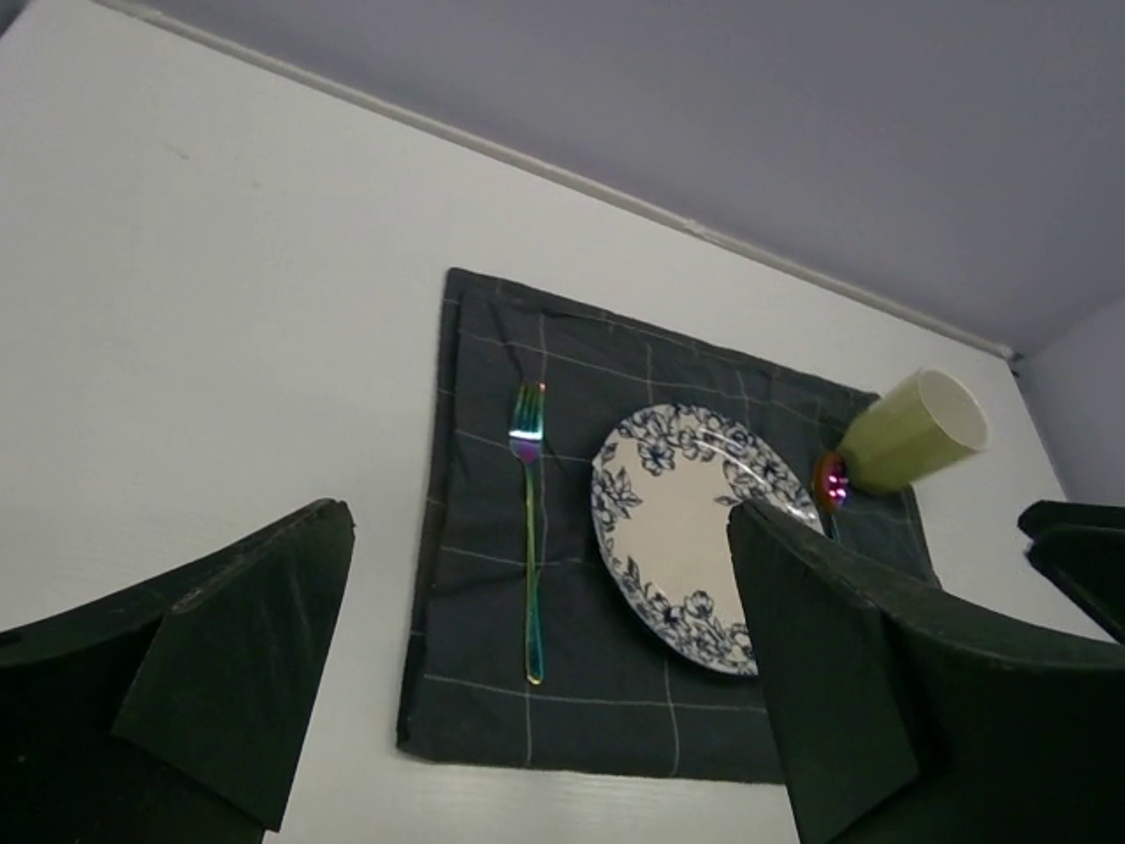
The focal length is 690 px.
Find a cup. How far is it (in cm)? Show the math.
Pixel: (927, 422)
Edge pixels: (846, 460), (974, 399)
Span in pixels = sqrt((974 - 846)^2 + (460 - 399)^2) = 142 px
True span: about 11.8 cm
Distance = focal length * true span / span in pixels = 690 * 11.8 / 142 = 57.3 cm
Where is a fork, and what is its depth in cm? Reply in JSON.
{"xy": [524, 438], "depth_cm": 49.5}
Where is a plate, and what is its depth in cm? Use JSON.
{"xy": [677, 465], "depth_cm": 54.2}
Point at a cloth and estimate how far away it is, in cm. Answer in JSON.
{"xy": [623, 707], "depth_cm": 42.7}
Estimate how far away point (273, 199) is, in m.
0.51
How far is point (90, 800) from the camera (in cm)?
7.1
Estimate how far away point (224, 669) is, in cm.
9.5
